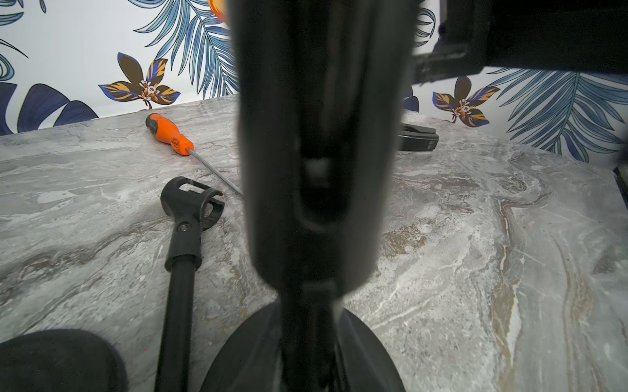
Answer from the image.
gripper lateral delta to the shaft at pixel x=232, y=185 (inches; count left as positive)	3.6
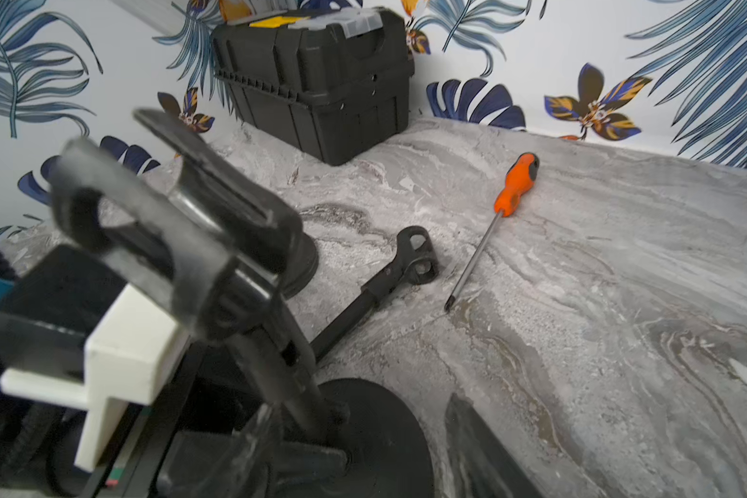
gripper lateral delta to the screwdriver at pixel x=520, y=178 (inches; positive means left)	-7.3
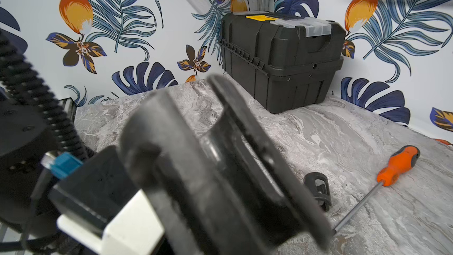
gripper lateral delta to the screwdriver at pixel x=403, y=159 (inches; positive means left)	-11.6
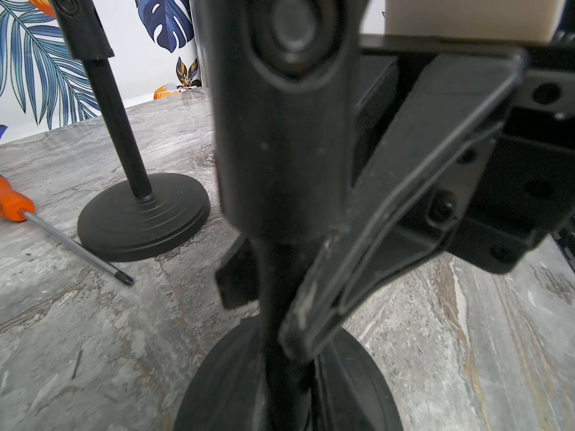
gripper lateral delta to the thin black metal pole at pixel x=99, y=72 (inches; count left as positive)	5.2
